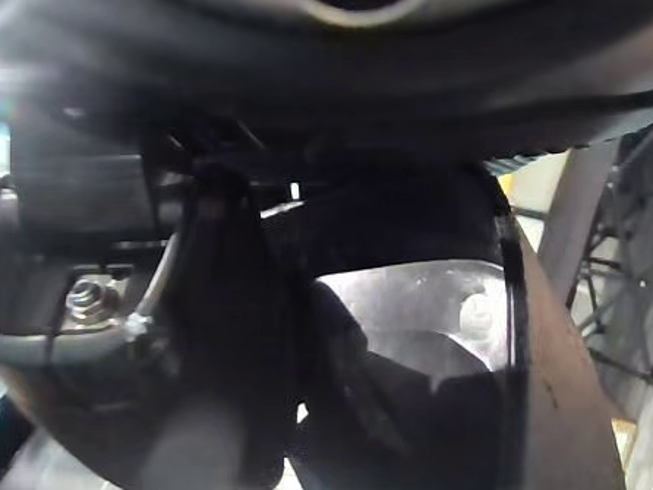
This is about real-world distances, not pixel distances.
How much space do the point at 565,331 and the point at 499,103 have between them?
46 millimetres

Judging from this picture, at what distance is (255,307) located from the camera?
0.244 feet

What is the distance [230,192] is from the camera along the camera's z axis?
0.227 ft

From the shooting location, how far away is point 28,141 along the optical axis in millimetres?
59

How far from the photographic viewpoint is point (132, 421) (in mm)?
62

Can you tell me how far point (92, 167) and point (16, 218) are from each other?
0.015 metres

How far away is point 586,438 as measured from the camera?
68mm

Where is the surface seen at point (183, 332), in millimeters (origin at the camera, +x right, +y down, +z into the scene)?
(-20, 12, 61)

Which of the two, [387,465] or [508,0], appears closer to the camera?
[508,0]

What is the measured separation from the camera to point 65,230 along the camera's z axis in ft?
0.201

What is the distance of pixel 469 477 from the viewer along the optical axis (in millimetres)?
68

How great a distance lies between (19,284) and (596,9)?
0.078 meters

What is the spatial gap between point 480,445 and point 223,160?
60mm

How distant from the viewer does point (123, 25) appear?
0.163ft

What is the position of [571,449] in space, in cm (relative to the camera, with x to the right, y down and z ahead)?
(3.5, 3.0, 6.4)

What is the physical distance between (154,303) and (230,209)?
0.019m

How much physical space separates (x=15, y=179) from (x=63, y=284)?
16 millimetres

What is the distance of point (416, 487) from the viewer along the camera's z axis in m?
0.071

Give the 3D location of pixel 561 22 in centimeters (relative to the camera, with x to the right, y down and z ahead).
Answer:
(2.6, -2.4, 5.0)
